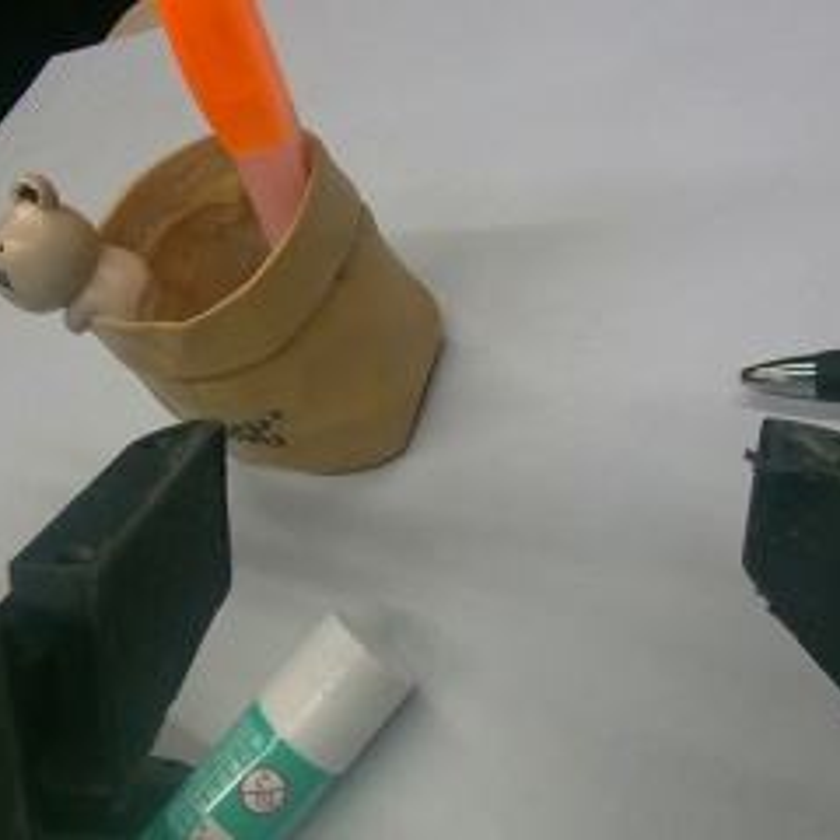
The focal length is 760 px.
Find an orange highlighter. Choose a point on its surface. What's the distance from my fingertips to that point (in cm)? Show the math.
Where the fingertips would meet: at (478, 462), depth: about 11.2 cm
Orange highlighter: at (243, 89), depth: about 15.2 cm
Forward = object depth - fingertip depth = 15.2 - 11.2 = 4.0 cm
Right of the fingertips: about -4.4 cm
Down from the fingertips: about -7.3 cm
Straight-line distance = sqrt(forward^2 + right^2 + down^2) = sqrt(4.0^2 + (-4.4)^2 + (-7.3)^2) = 9.4 cm
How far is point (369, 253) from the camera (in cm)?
19.0
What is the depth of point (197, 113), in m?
0.398
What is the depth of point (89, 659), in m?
0.067
